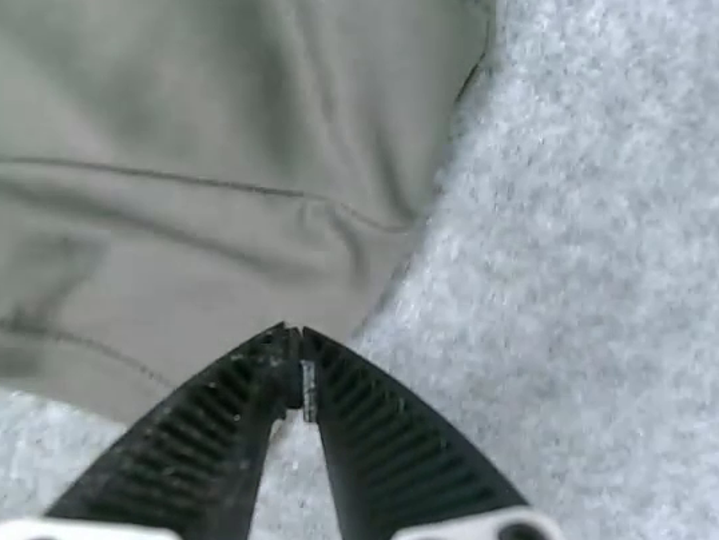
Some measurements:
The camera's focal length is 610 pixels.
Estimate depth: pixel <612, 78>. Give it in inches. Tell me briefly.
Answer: From where the picture was taken, pixel <612, 78> is about 6.1 inches away.
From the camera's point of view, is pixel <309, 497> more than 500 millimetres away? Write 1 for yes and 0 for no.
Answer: 0
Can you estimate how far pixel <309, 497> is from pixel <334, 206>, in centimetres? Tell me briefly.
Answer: The 3D distance between pixel <334, 206> and pixel <309, 497> comes to 10.7 centimetres.
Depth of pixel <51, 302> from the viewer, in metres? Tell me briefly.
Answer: In camera coordinates, pixel <51, 302> has a depth of 0.170 metres.
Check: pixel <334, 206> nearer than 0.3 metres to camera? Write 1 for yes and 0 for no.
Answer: 1
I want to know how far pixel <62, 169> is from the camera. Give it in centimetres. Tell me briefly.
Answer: Pixel <62, 169> appears at a camera distance of 15.4 centimetres.
